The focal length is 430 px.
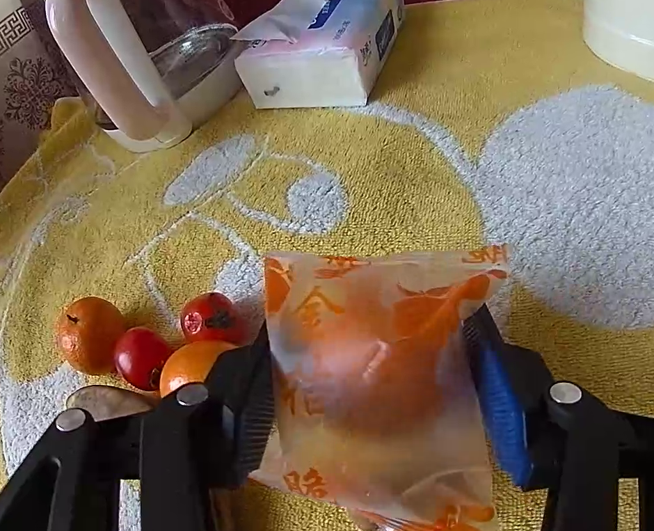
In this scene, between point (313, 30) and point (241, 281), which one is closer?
point (241, 281)

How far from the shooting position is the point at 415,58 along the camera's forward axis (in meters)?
0.282

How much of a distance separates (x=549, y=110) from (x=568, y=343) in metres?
0.142

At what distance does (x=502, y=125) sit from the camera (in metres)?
0.214

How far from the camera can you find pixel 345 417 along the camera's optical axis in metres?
0.100

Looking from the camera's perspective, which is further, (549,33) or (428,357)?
(549,33)

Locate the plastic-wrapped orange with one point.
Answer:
[380, 369]

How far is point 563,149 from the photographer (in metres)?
0.188

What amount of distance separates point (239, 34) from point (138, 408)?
249 millimetres

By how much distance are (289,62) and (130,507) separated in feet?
0.878

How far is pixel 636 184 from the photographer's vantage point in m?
0.160

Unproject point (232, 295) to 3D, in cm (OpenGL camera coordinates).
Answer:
(-4.6, -1.5, -20.6)

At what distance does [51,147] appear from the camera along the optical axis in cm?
36.1

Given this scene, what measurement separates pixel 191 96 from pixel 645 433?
0.330 metres

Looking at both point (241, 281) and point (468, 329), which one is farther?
point (241, 281)

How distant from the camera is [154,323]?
0.214m

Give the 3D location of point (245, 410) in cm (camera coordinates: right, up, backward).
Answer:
(-1.7, -3.0, -8.5)

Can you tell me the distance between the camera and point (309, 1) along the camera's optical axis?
27.7 cm
